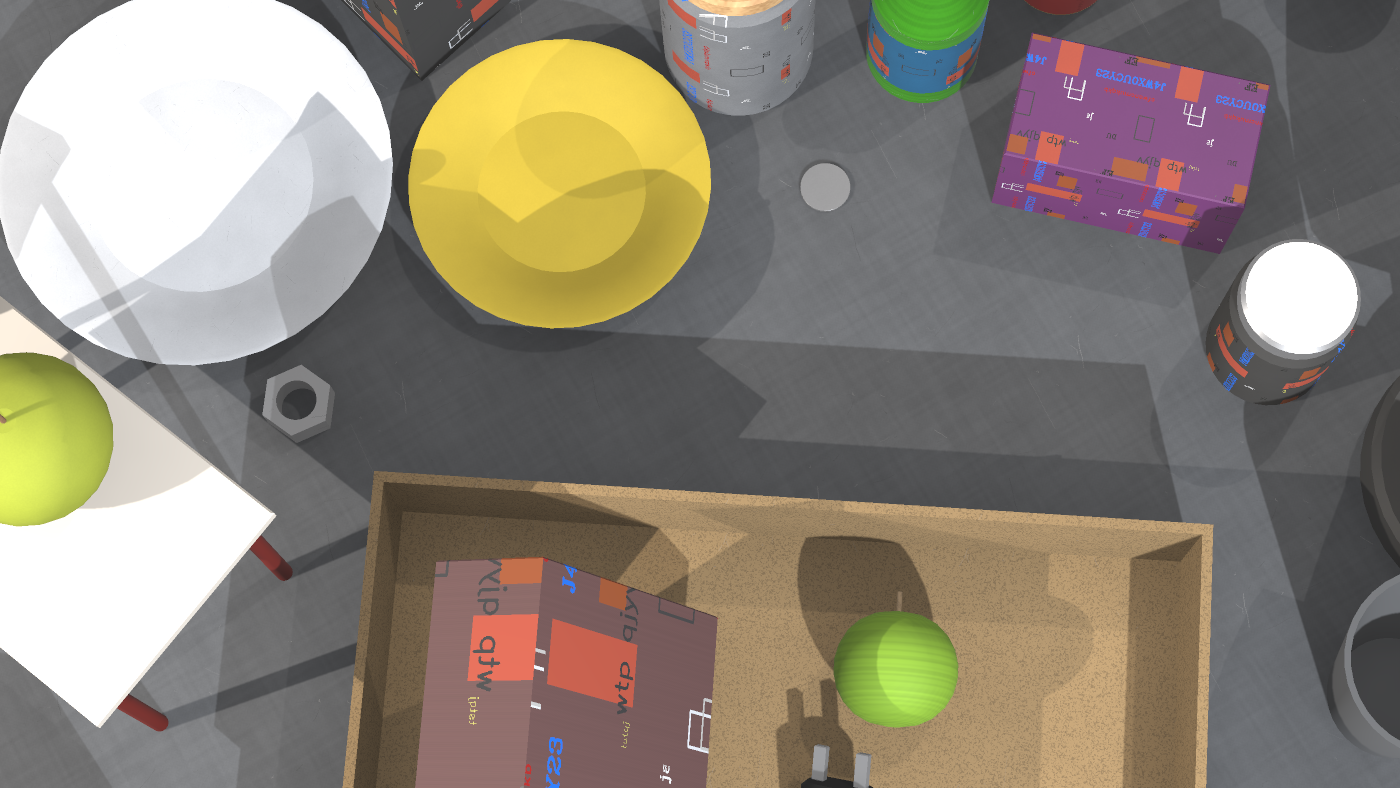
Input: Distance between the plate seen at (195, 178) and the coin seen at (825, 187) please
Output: about 33 cm
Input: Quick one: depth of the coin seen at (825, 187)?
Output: about 145 cm
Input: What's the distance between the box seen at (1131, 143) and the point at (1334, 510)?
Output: about 21 cm
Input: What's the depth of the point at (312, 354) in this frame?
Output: about 143 cm
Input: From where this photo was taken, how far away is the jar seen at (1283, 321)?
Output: about 132 cm
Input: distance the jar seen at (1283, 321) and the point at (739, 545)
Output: about 29 cm
